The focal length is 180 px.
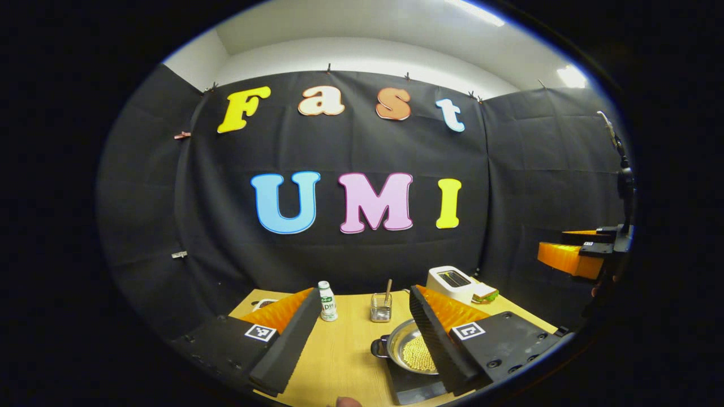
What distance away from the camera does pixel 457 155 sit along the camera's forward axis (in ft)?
2.989

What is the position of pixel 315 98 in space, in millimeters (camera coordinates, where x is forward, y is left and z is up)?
(791, 248, 669)

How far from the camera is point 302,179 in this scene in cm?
80.5

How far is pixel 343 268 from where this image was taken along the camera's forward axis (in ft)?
2.802

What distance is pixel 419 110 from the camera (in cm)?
87.1

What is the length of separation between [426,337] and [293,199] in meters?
0.820

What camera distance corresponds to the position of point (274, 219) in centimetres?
78.6

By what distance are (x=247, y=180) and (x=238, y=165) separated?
0.108m

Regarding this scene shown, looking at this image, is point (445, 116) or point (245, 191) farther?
point (445, 116)

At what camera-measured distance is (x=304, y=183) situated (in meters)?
0.808

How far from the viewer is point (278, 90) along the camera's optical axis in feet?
2.462

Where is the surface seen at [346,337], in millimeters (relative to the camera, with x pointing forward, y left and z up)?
(459, 52, -498)

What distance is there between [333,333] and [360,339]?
0.099 m

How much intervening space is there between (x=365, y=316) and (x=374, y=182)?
2.224 feet

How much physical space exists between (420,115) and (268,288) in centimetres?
135.1

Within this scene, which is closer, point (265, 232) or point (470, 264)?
point (265, 232)

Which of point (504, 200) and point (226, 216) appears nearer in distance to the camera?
point (226, 216)

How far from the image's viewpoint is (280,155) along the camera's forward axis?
0.782 meters

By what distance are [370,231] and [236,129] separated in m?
0.961

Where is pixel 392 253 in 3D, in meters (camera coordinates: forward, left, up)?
(0.883, -0.158, -0.268)

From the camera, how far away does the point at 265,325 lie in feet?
0.236
